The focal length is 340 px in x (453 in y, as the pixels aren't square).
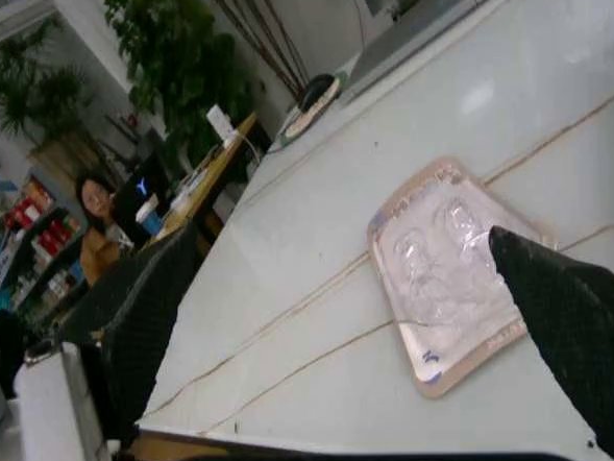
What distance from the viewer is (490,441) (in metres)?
0.18

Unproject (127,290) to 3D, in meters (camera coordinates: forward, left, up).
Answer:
(0.083, 0.044, -0.011)

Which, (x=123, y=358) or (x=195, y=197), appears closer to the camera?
(x=123, y=358)

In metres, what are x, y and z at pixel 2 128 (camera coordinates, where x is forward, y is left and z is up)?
(2.995, 2.731, 0.684)

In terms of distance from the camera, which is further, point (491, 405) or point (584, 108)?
point (584, 108)

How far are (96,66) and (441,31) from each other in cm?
327.5

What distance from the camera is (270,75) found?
112.97 inches

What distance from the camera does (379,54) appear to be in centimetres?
66.6

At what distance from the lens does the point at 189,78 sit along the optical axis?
2.49 m

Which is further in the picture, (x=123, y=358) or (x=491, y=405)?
(x=491, y=405)

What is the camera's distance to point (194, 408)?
0.42 m

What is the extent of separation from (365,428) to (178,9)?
2710mm

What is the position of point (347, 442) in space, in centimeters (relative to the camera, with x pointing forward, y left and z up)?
(24.4, -2.9, -11.5)

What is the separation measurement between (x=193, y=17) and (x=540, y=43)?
2.55m

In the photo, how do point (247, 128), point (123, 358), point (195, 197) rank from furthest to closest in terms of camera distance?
1. point (247, 128)
2. point (195, 197)
3. point (123, 358)

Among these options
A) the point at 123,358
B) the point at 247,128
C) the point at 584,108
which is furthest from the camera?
the point at 247,128

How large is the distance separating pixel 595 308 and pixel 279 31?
2760mm

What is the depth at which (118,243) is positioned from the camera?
2.13 metres

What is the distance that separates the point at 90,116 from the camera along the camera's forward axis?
10.525ft

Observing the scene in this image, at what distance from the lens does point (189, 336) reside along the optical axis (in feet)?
1.83

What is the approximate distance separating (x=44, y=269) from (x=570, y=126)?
3.30 m

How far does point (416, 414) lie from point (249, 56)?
2927 millimetres

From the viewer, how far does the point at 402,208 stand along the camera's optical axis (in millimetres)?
351
